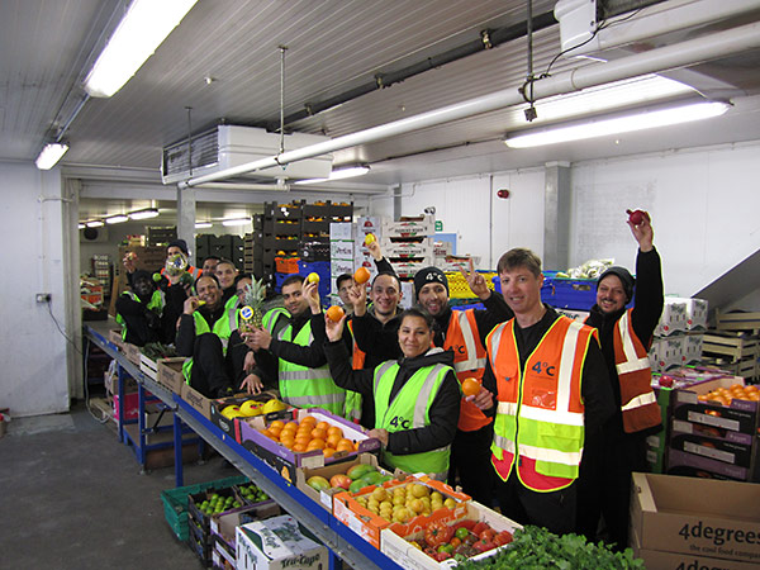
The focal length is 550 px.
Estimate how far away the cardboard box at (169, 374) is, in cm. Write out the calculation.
Edges: (179, 357), (179, 395)
Physical size ~ 33.0 cm
Apparent size = 395 - 357 = 38 px
Distance from the camera = focal length * physical size / apparent size = 550 * 33.0 / 38 = 477.6 cm
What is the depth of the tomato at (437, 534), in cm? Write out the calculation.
Edges: (424, 539), (453, 532)
Physical size ~ 11.0 cm
Apparent size = sqrt((453 - 424)**2 + (539 - 532)**2) = 30 px
Distance from the camera = focal length * physical size / apparent size = 550 * 11.0 / 30 = 201.7 cm
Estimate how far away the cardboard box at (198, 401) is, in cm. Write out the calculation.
Edges: (181, 388), (211, 412)
Physical size ~ 28.1 cm
Apparent size = sqrt((211 - 181)**2 + (412 - 388)**2) = 38 px
Distance from the camera = focal length * physical size / apparent size = 550 * 28.1 / 38 = 406.7 cm
